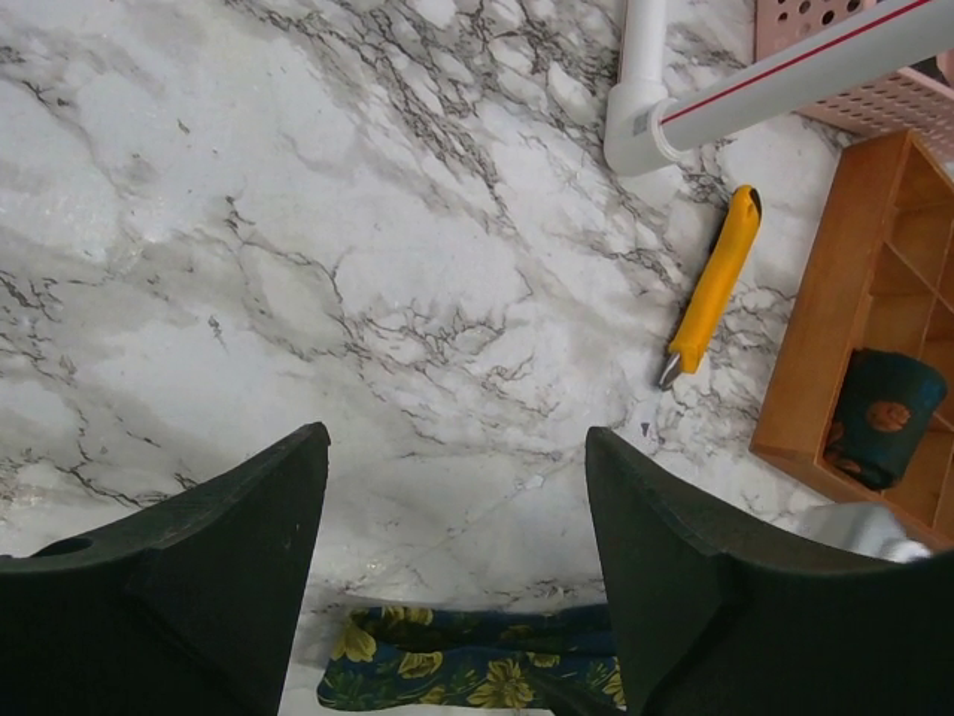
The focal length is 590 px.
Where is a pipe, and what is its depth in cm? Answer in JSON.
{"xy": [892, 36], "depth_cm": 20.6}
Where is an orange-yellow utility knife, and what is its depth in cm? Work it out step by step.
Location: (713, 290)
Opposite edges: (673, 382), (755, 190)
Size in pixels = √((755 − 673)² + (382 − 190)²) = 209 px
Real size ≈ 13.5 cm
Depth = focal length × real size ÷ size in pixels = 590 × 13.5 ÷ 209 = 38.1 cm
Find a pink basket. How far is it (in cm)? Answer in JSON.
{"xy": [902, 100], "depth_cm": 39.7}
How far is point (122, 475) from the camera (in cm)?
23.3
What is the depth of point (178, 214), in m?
0.24
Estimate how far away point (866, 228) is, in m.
0.41
